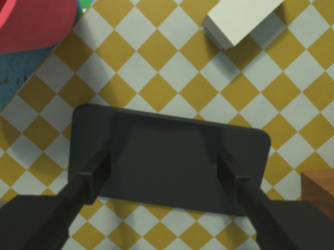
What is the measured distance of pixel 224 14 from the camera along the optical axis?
0.145 meters

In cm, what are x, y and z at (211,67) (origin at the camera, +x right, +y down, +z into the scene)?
(3.3, -4.1, 17.6)

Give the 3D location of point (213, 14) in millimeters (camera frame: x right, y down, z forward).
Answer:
(28, -66, 145)

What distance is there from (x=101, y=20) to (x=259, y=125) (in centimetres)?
13.8

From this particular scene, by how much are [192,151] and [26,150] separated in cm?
13.0

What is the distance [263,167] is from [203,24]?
0.113 meters

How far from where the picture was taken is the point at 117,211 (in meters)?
0.201

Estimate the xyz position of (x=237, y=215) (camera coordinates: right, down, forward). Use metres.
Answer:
(0.056, 0.071, 0.192)

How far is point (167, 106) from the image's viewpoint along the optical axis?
182 mm

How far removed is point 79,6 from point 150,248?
198 mm

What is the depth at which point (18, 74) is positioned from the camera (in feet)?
0.588

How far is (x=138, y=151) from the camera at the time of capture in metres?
0.181

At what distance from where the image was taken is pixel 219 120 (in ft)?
0.605

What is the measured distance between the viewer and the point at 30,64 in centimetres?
17.8

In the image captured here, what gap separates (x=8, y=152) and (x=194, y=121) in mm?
147

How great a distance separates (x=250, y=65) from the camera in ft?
0.577

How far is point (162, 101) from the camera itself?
182 millimetres

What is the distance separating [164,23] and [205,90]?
5.5 cm
